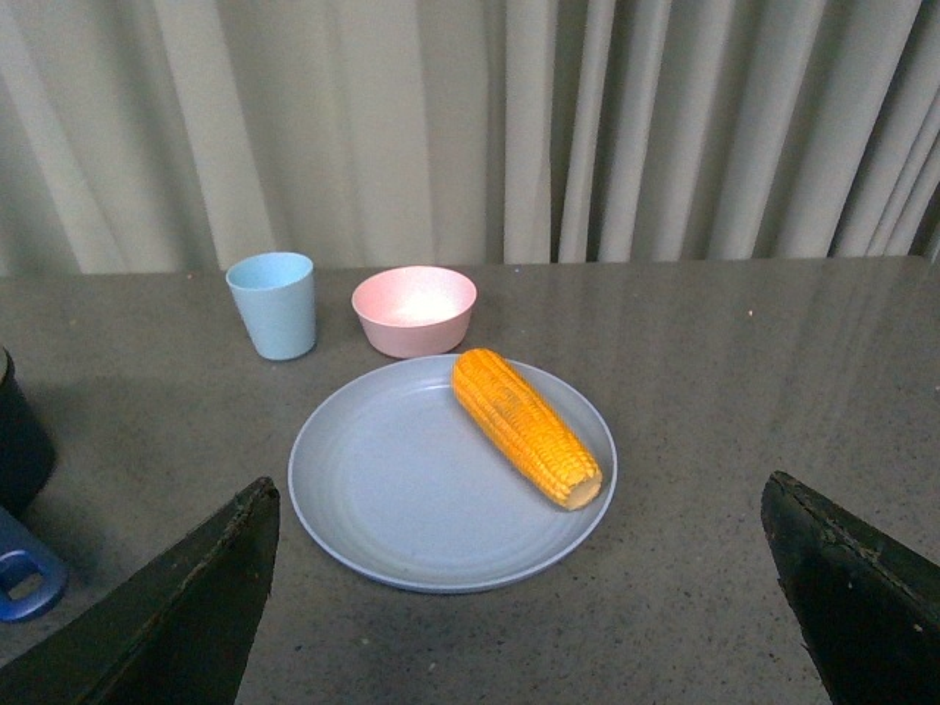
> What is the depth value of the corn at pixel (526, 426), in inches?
15.9 inches.
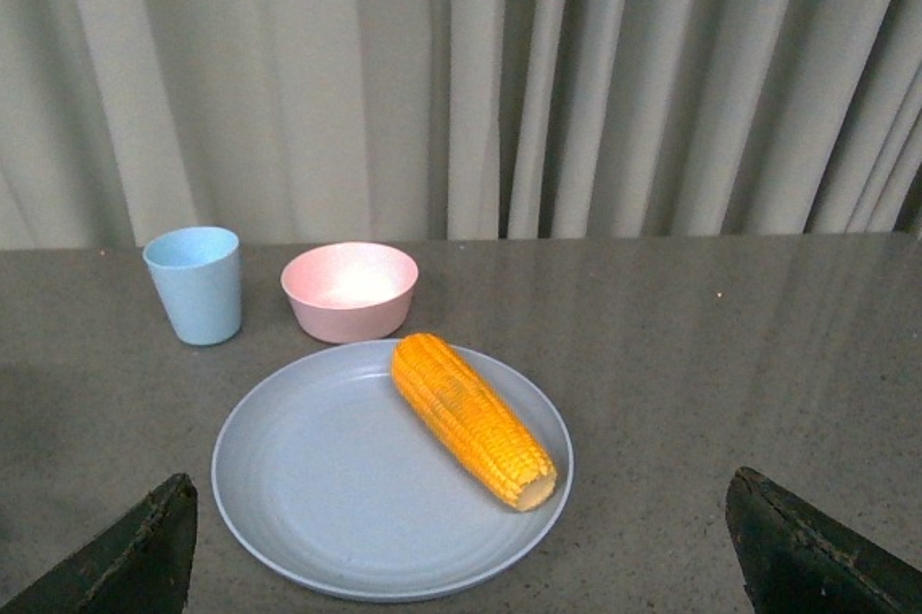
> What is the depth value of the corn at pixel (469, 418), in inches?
16.0 inches.
